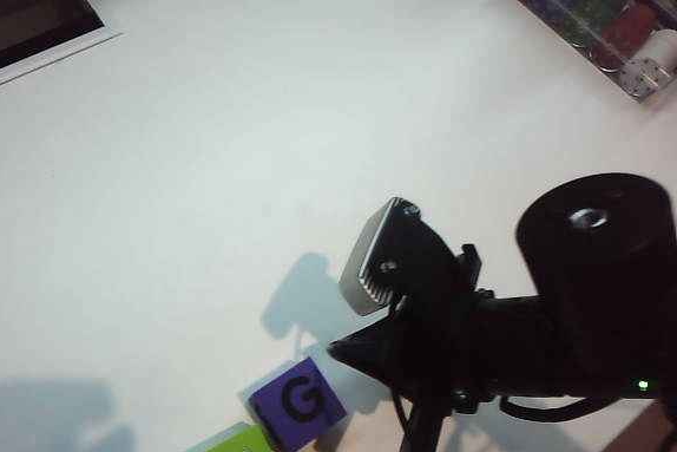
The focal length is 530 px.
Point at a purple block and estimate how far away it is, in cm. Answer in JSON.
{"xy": [297, 406], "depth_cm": 37.9}
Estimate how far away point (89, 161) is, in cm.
45.8
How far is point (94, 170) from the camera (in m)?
0.457
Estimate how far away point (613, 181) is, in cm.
23.6
